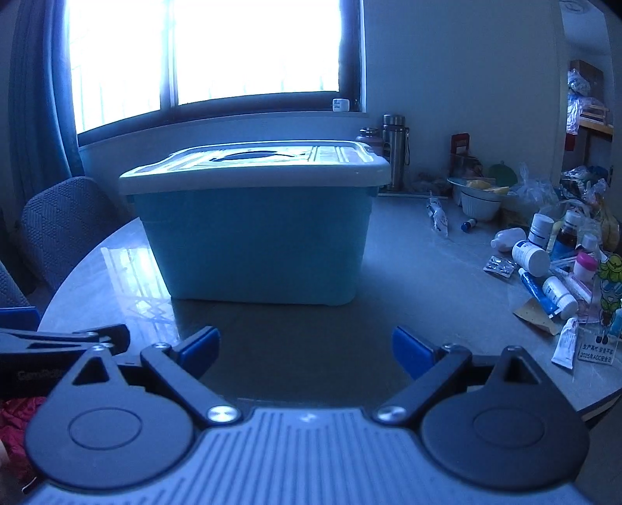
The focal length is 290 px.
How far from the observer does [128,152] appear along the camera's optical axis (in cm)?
88.9

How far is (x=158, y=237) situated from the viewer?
12.59 inches

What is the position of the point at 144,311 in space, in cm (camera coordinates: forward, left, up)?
(35.4, 22.6, -7.2)

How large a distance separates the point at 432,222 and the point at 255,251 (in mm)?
462

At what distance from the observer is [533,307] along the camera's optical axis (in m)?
0.319

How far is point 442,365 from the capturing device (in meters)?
0.074

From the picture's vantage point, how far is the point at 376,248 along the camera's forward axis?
51.1 cm

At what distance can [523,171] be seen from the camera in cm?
60.4

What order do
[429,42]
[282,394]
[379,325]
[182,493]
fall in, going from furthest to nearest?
1. [429,42]
2. [379,325]
3. [282,394]
4. [182,493]

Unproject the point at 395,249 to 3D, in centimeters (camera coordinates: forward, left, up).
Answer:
(50.5, -15.9, 1.8)

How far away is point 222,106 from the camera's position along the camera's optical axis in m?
0.943

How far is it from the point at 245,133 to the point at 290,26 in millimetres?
469

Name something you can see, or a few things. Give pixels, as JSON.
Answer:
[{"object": "small card", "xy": [597, 352]}]

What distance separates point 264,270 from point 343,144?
24.7 centimetres

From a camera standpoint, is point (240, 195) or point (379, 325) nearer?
point (240, 195)

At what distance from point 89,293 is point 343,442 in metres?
0.500

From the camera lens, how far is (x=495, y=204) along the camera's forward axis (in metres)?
0.590

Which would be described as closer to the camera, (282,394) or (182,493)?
(182,493)
